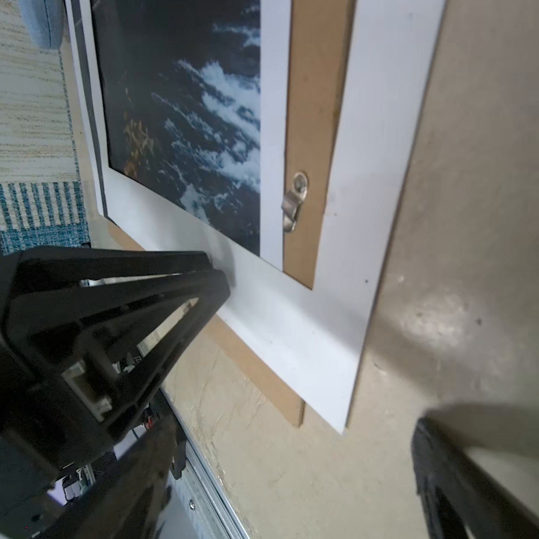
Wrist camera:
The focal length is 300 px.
**Question:** How far does the TCP still need to travel forward to reach the level of the brown backing board located at (320, 17) (metres)? No need to be exact. Answer in JSON.
**Answer:** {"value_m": 0.05}

**Question:** distance left right from fingers to the brown backing board located at (320, 17) (metres)? No need to be exact. Answer in JSON. Count right as positive.
**Answer:** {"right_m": 0.01}

**Question:** For alignment with the brown backing board located at (320, 17), how much vertical motion in the tool frame does the gripper need (metres)? No need to be exact. Answer in JSON. Positive means up.
**Answer:** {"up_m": 0.11}

